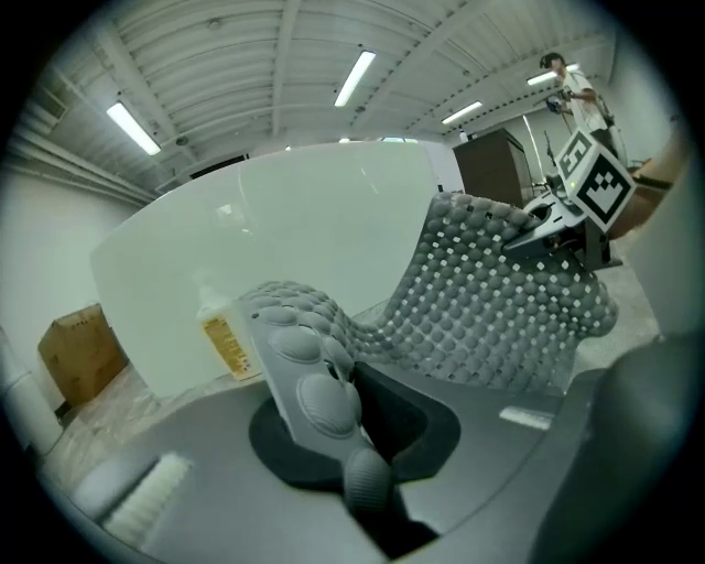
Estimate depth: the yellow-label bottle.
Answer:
343 millimetres
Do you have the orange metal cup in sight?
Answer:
no
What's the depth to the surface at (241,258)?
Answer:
396 millimetres
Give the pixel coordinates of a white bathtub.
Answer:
(286,243)
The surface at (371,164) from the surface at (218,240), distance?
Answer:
520 millimetres
